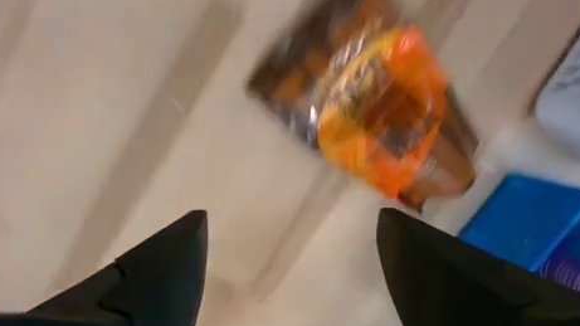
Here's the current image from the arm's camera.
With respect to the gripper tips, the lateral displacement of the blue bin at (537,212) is fifteen centimetres right.
